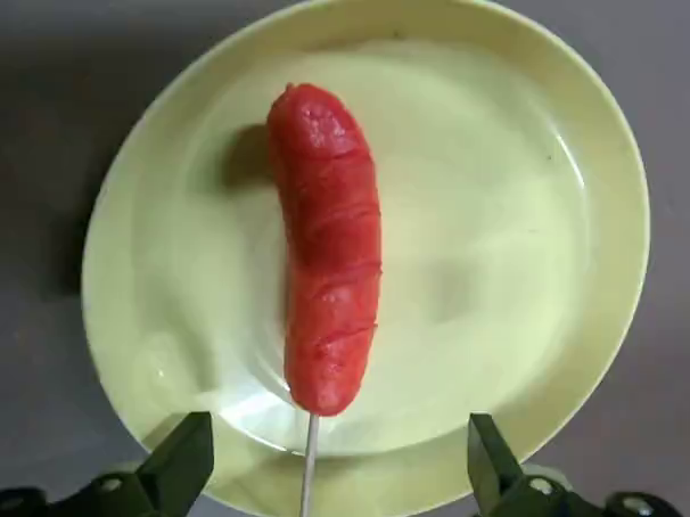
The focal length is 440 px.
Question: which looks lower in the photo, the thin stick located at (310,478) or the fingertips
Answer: The thin stick located at (310,478) is lower in the photo.

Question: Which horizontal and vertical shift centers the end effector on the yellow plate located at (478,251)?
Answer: Slide 1.9 in to the right and 2.4 in up.

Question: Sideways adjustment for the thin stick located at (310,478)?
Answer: I'd say 0.5 in to the left.

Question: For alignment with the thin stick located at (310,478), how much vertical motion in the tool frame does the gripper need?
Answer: Jog 0.8 in down.

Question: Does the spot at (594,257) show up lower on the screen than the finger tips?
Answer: No.

